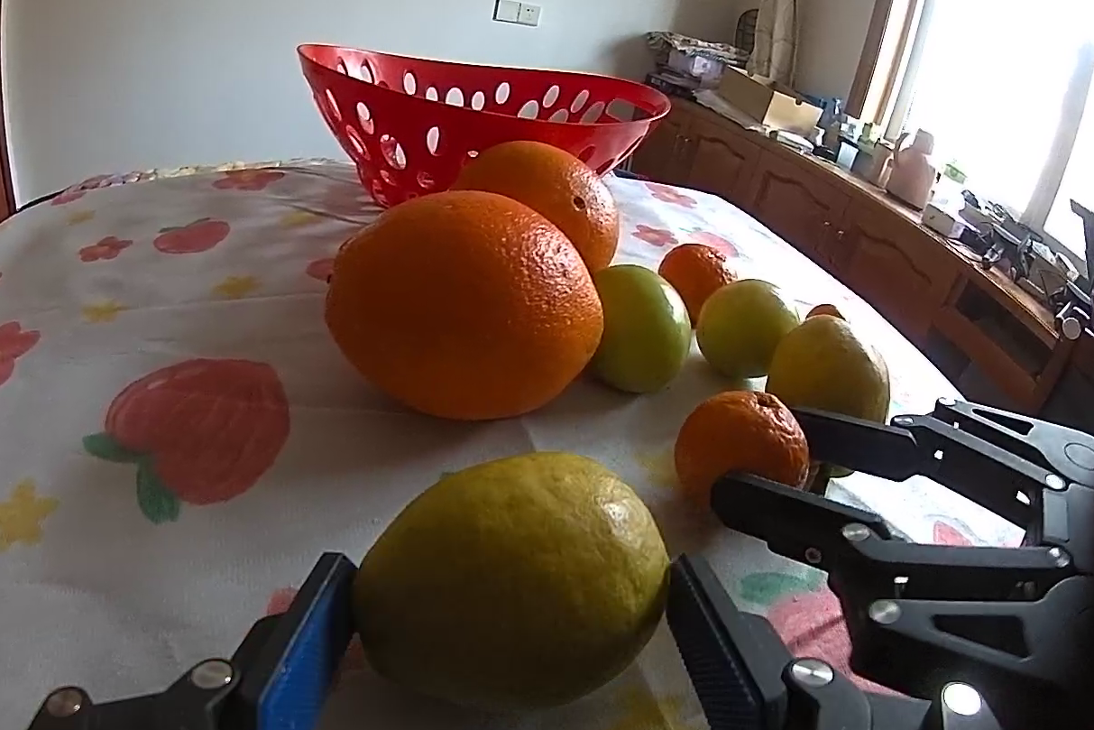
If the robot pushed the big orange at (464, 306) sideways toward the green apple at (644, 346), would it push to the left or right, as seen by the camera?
Right

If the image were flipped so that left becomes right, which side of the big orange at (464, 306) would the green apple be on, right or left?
Left

